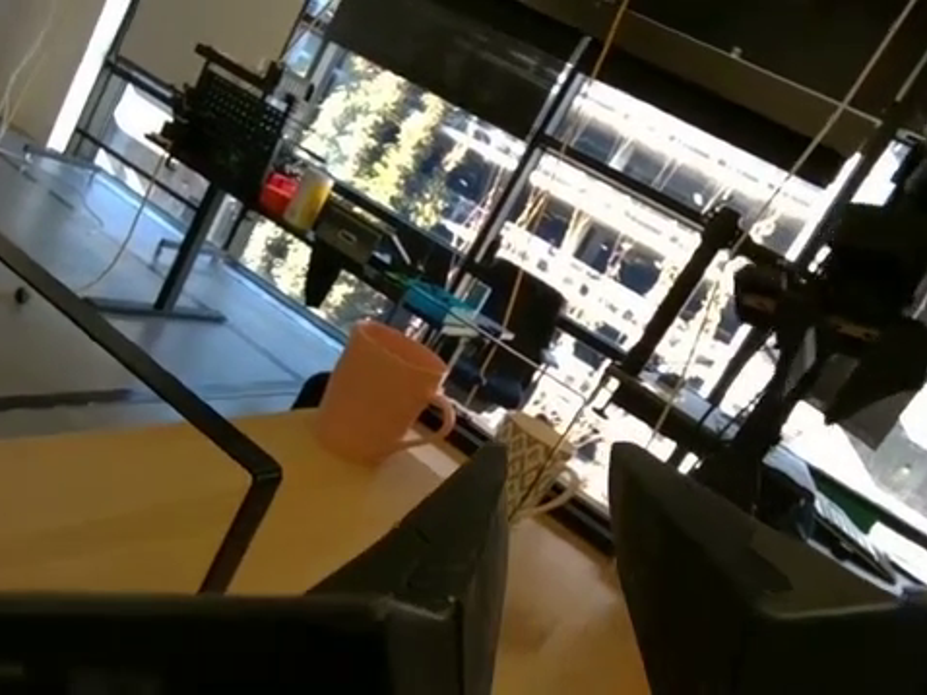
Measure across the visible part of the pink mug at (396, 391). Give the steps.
True size ≈ 11.9 cm
Edge pixels: (363, 462), (419, 343)
Size in the image = √((419 − 363)² + (462 − 343)²) = 132 px
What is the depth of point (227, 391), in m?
2.531
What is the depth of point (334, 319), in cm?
350.6
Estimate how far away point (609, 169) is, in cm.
305.0
